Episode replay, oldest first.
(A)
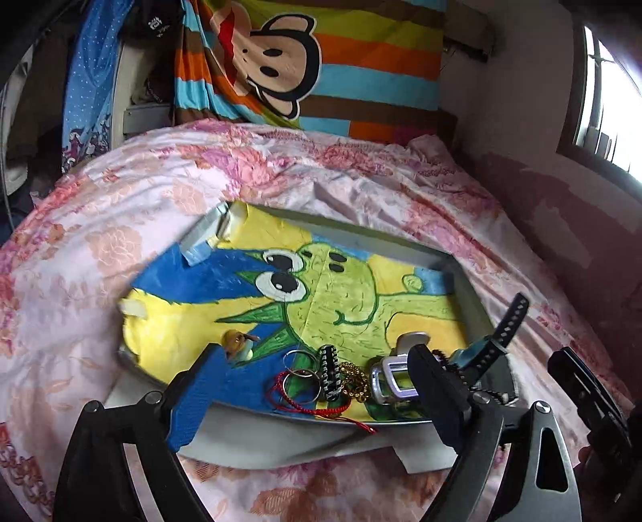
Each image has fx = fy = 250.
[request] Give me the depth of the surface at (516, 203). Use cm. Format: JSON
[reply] {"value_cm": 84}
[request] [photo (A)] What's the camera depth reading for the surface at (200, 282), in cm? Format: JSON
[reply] {"value_cm": 24}
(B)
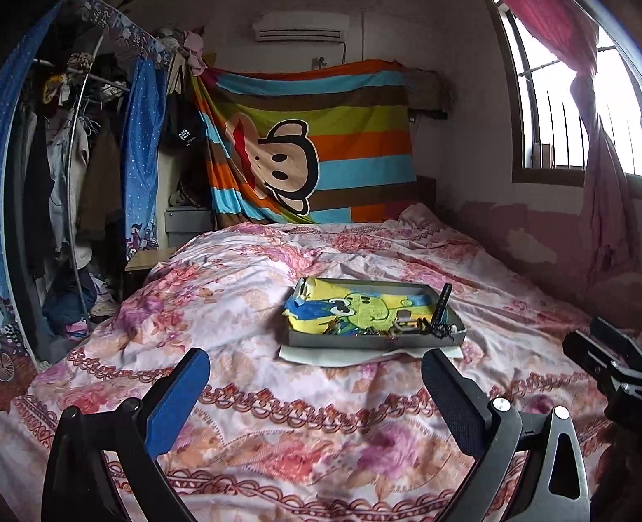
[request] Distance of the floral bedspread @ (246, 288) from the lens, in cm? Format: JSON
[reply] {"value_cm": 54}
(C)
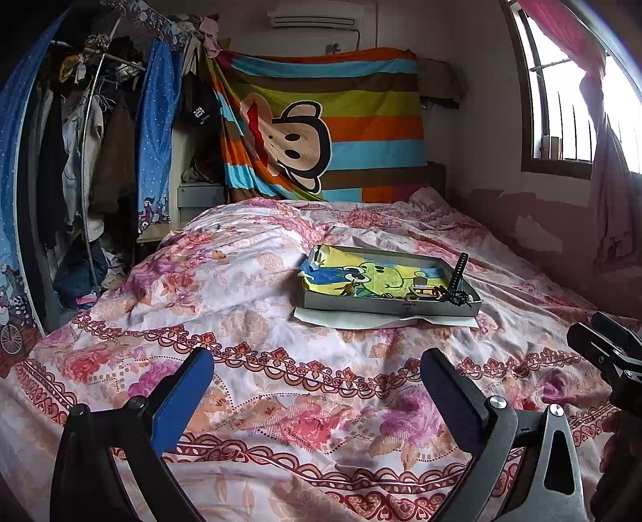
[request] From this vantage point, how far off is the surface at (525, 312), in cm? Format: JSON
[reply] {"value_cm": 45}
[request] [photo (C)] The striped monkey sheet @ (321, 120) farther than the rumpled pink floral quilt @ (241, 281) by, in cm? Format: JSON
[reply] {"value_cm": 99}
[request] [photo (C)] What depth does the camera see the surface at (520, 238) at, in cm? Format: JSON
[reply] {"value_cm": 97}
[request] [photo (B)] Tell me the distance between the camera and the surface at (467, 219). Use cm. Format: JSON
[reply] {"value_cm": 152}
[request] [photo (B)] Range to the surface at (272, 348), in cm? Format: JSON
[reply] {"value_cm": 42}
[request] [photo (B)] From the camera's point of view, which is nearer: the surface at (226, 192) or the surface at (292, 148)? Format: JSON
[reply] {"value": "surface at (226, 192)"}
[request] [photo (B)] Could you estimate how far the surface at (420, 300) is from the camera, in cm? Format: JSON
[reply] {"value_cm": 63}
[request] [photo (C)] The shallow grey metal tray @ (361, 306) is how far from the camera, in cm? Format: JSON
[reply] {"value_cm": 42}
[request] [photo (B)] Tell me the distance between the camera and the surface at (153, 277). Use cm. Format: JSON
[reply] {"value_cm": 63}
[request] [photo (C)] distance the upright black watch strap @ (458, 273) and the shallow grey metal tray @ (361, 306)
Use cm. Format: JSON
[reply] {"value_cm": 21}
